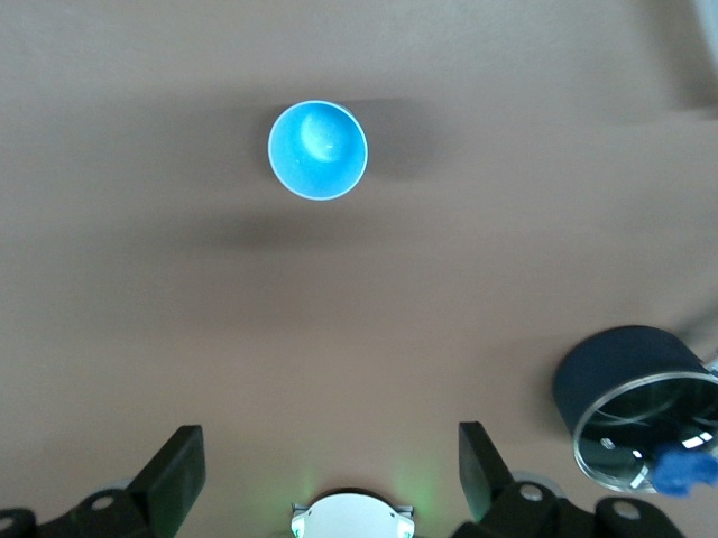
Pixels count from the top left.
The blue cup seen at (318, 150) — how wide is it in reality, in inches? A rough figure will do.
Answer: That'd be about 3 inches.
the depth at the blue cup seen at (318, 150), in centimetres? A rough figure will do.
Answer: It's about 40 centimetres away.
